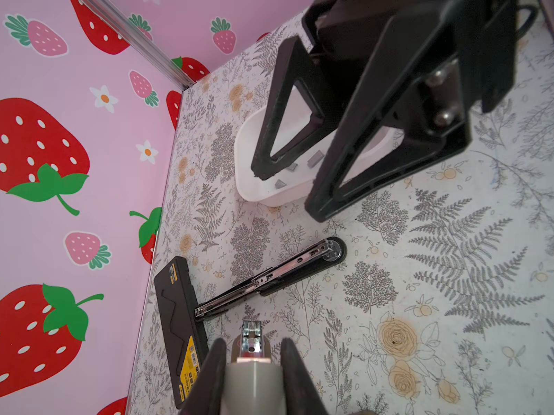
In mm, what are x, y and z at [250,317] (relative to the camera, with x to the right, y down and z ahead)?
(-46, 174, 382)

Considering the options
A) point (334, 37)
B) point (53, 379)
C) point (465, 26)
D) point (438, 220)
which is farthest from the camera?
point (53, 379)

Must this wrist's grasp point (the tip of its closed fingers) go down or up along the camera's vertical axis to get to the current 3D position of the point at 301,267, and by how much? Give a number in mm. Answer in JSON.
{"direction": "down", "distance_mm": 31}

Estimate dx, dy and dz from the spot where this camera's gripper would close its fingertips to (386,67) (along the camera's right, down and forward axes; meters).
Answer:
(0.050, -0.104, 0.003)

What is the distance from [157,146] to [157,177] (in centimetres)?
8.8

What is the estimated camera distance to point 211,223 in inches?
19.49

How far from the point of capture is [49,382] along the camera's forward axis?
38.9cm

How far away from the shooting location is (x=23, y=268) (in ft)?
1.259

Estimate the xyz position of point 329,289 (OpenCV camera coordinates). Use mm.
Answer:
(73, 109, 333)

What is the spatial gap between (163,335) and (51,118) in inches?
19.17

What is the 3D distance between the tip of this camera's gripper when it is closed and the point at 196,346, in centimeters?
37.0

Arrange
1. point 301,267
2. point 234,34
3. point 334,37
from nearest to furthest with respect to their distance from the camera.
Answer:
point 334,37, point 301,267, point 234,34

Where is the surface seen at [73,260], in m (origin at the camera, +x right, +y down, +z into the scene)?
(-0.434, 0.104, 0.450)

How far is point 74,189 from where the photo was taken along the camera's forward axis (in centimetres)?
47.2

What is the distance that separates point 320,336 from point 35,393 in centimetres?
52.6

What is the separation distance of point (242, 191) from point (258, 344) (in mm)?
312

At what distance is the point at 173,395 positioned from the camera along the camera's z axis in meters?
0.380

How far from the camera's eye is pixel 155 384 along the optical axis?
44.3 cm

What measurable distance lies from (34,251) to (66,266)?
0.195 ft

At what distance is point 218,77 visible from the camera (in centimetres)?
64.8

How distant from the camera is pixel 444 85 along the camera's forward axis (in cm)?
10.3

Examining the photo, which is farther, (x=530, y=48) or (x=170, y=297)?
(x=170, y=297)

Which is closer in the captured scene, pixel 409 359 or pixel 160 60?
pixel 409 359

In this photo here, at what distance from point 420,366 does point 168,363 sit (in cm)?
40.4

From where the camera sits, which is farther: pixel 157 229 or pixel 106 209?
pixel 157 229

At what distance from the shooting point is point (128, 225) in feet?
1.831

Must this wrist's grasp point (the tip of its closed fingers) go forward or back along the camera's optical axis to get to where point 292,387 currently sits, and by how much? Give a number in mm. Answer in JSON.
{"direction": "back", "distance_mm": 24}
